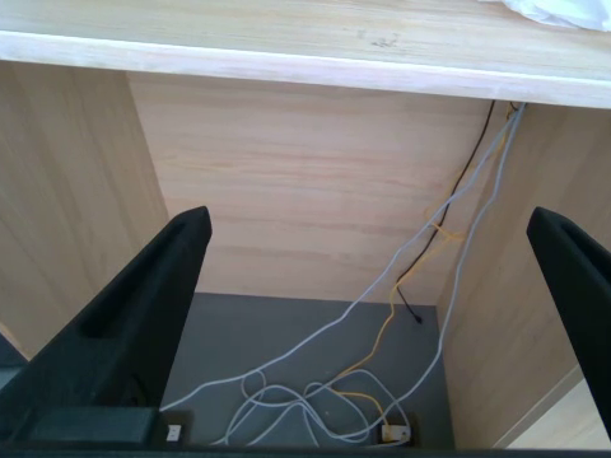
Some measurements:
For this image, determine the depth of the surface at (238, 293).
~124.3 centimeters
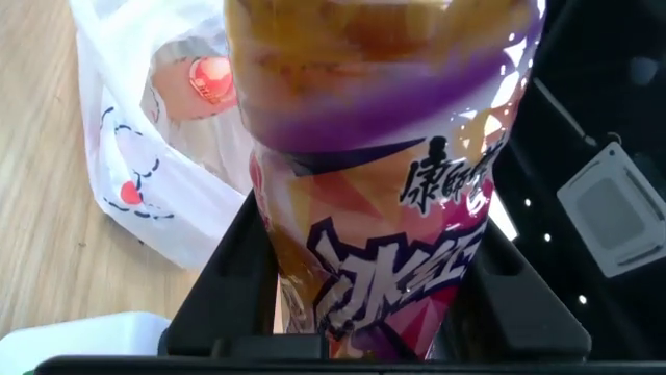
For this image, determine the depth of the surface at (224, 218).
~21.9 centimeters
